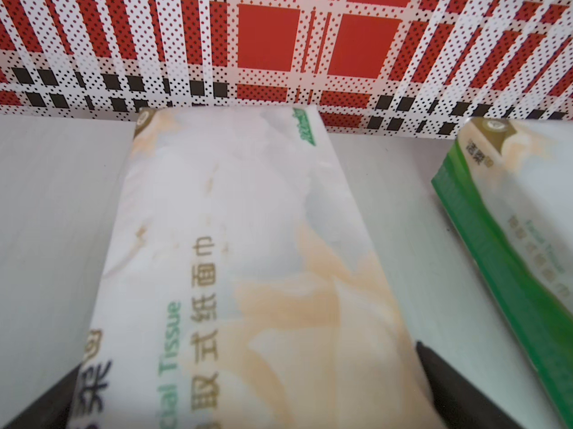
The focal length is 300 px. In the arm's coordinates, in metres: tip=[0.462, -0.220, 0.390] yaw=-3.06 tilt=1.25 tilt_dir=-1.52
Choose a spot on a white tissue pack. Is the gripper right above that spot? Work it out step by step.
White tissue pack: at (235, 229)
Where the gripper would land: (252, 390)
Error right in the picture ≈ -0.011 m
Error up in the picture ≈ 0.027 m
Picture right, in the arm's axes = (cos(yaw), sin(yaw)) = (cos(-3.06), sin(-3.06)) = (-0.997, -0.082)
Picture up, in the arm's axes = (-sin(yaw), cos(yaw)) = (0.082, -0.997)
Move = error right × picture right + error up × picture up = -0.011 × (-0.997, -0.082) + 0.027 × (0.082, -0.997) = (0.013, -0.026) m
Goal = tip + move = (0.462, -0.220) + (0.013, -0.026) = (0.475, -0.246) m
Distance to move = √(0.013² + (-0.026)²) = 0.029 m
Lined up (within 0.02 m)? 0.029 ≥ 0.02, so no
